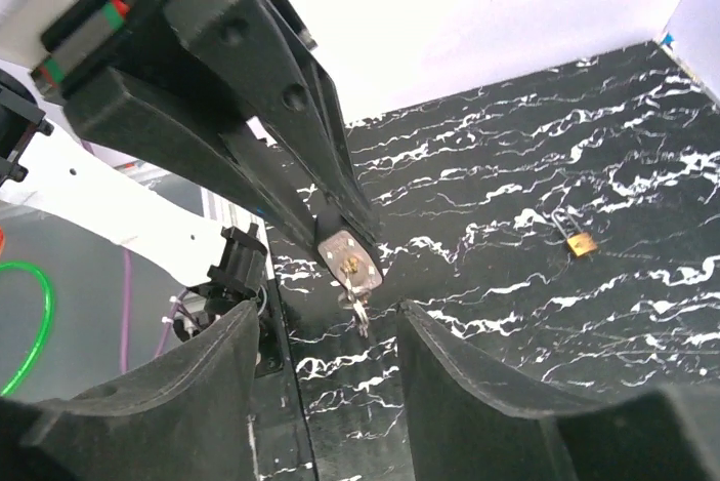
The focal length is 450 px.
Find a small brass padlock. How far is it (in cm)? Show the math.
Position in the image: (579, 240)
Opposite edges: (563, 212), (587, 253)
Apparent span = √((587 - 563)² + (253 - 212)²) = 48 px
Real span ≈ 6.5 cm
Distance = focal length · real span / apparent span = 450 · 6.5 / 48 = 60.9 cm
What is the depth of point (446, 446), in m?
0.085
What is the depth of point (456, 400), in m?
0.079
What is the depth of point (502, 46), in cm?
71.7
